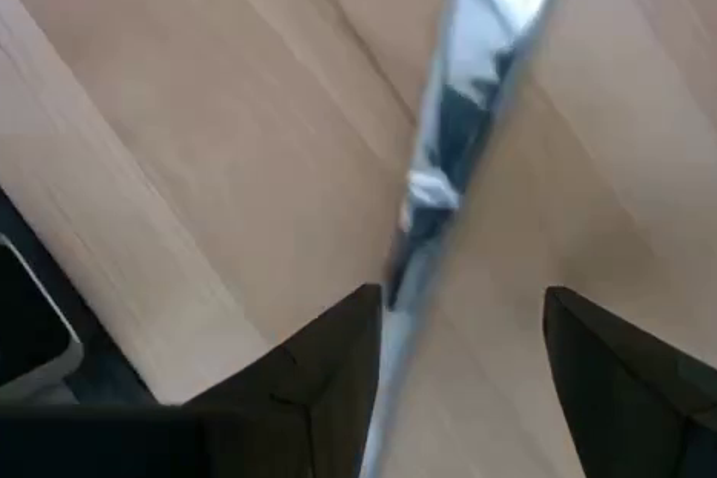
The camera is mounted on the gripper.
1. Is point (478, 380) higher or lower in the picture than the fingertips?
lower
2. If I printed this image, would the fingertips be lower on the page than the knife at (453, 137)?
yes
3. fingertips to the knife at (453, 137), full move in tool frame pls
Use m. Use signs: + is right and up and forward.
(-0.003, 0.034, 0.011)
